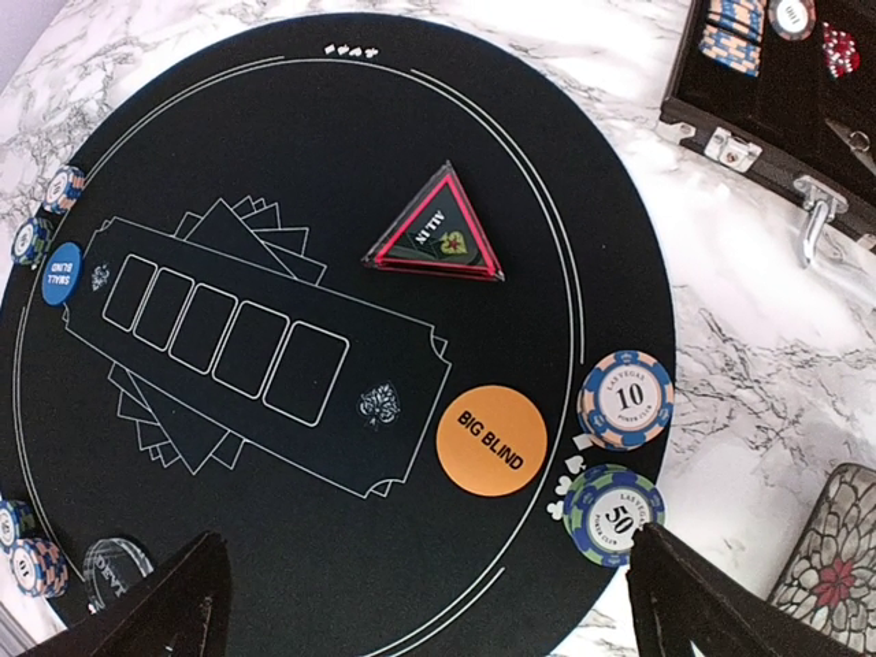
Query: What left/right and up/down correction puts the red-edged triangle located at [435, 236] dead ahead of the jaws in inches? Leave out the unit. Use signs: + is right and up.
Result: +0.2, +1.1
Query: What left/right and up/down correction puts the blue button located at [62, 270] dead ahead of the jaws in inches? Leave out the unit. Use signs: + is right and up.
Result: -10.6, +0.1
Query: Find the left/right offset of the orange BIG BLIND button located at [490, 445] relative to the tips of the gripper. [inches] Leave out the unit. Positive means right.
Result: +1.1
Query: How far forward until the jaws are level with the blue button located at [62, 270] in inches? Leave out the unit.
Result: 8.1
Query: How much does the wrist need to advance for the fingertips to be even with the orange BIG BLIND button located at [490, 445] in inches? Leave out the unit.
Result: 3.8
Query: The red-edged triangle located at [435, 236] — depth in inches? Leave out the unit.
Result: 9.0
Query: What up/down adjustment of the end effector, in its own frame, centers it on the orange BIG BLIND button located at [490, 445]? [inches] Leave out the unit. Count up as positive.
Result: -1.9
